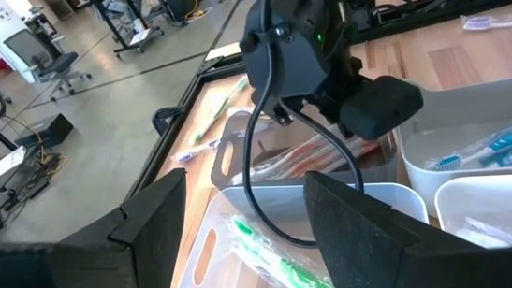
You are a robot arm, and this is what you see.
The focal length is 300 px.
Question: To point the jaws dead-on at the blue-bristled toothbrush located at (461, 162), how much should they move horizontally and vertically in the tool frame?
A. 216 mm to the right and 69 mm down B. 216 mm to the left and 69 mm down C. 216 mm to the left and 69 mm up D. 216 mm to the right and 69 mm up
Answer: A.

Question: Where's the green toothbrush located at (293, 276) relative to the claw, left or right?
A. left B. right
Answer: B.

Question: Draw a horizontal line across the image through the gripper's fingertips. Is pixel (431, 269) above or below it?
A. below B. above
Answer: A.

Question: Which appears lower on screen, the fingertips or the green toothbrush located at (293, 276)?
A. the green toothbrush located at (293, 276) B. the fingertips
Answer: A.

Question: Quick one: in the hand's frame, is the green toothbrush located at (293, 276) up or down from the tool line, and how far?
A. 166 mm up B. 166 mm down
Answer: B.

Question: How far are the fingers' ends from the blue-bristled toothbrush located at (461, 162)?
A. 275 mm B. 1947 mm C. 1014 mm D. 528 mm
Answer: A.

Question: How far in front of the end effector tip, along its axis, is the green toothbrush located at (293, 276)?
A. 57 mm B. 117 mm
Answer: B.

